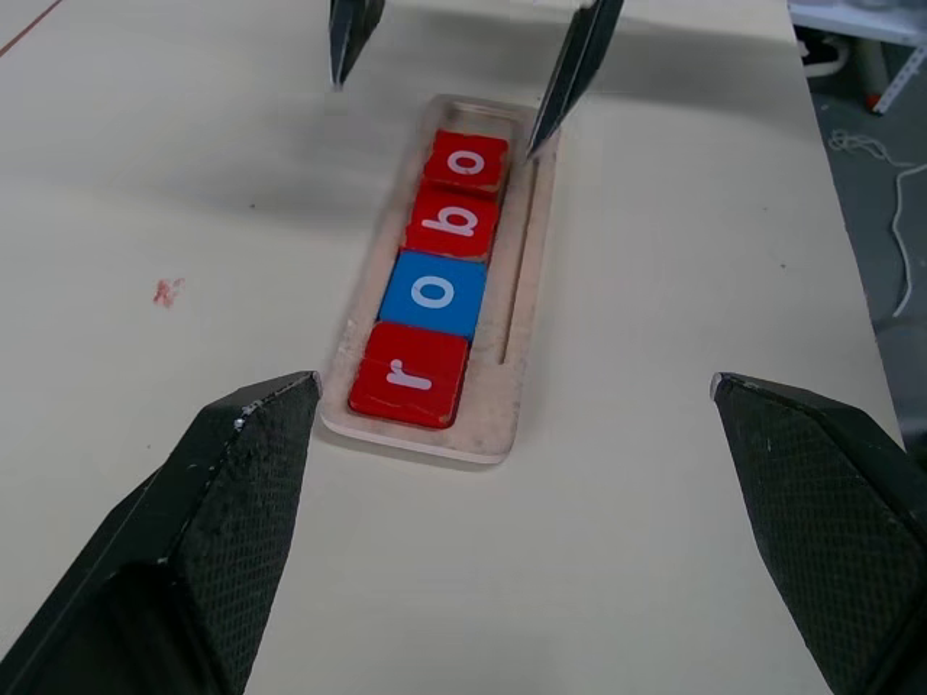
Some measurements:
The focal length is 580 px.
width of the red tile at (410, 375)?
=> 31 mm
Could you estimate how far the red tile at (410, 375) is from the camera?
=> 172 mm
